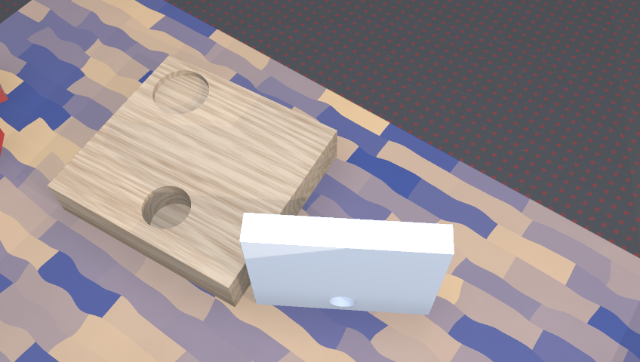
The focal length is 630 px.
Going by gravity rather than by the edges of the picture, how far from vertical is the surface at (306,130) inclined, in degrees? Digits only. 90
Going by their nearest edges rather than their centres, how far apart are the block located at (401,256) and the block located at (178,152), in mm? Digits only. 4
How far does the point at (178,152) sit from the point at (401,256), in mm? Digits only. 235
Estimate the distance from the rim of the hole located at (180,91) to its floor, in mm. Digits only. 7
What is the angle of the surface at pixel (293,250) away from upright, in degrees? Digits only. 0
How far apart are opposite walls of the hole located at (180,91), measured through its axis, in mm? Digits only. 53
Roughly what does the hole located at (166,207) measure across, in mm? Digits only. 42
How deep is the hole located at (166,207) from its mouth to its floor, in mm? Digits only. 31
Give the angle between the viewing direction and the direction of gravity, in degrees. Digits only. 31
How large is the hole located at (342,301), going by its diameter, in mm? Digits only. 22
